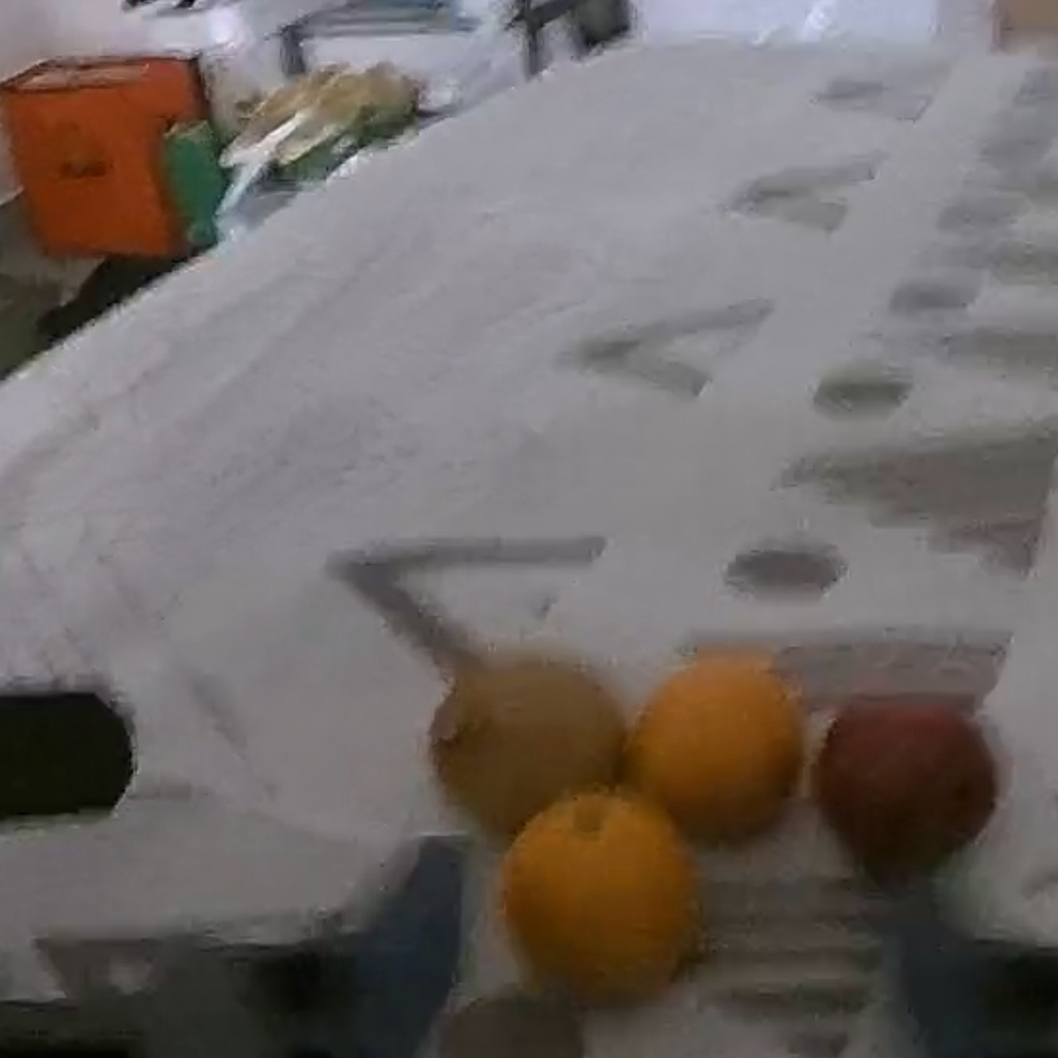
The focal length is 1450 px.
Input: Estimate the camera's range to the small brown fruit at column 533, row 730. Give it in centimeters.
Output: Its depth is about 18.9 cm.
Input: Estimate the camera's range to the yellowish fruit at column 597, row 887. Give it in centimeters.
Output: Its depth is about 16.7 cm.
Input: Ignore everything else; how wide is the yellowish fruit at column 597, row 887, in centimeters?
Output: The yellowish fruit at column 597, row 887: about 2.4 cm.
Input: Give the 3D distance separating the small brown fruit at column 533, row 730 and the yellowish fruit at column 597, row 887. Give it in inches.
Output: They're about 1.1 in apart.
